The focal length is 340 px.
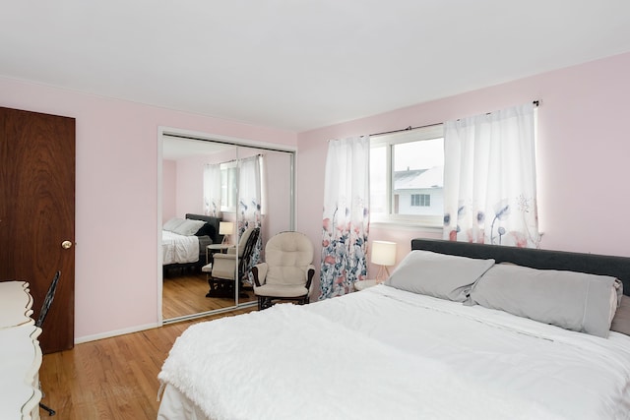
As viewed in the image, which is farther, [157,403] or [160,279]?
[160,279]

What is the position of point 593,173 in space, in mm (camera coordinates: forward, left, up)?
(2475, -2003, 262)

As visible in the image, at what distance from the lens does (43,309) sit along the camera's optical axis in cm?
217

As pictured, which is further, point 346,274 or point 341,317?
point 346,274

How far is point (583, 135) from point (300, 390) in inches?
104

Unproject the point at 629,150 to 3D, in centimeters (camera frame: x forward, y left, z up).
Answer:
(232, -212, 40)

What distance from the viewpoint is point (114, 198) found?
138 inches

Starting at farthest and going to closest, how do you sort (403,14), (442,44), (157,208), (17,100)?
(157,208)
(17,100)
(442,44)
(403,14)

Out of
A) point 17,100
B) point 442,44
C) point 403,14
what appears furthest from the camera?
point 17,100

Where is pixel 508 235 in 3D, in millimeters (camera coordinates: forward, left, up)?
(2859, -1610, -213)

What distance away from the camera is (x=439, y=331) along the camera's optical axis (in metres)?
2.03

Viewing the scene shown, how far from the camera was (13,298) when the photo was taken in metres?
2.05

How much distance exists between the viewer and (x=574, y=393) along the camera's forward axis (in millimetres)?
1366

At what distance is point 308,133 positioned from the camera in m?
4.85

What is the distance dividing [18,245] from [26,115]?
1.11 meters

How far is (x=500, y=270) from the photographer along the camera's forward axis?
2510 millimetres

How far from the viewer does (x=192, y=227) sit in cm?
411

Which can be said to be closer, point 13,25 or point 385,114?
point 13,25

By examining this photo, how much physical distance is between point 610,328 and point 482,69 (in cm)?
195

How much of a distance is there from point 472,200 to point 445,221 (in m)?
0.32

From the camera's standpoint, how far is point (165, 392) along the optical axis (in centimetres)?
185

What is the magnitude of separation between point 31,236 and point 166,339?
1525 millimetres

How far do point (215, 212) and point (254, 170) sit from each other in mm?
765
